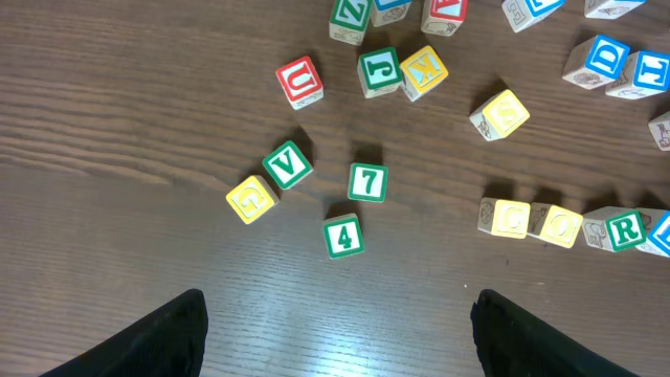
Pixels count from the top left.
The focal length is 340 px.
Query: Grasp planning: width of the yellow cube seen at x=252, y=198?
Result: 1.4 inches
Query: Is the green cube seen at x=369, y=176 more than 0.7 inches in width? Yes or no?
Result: yes
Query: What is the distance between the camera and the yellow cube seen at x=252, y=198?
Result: 11.0 inches
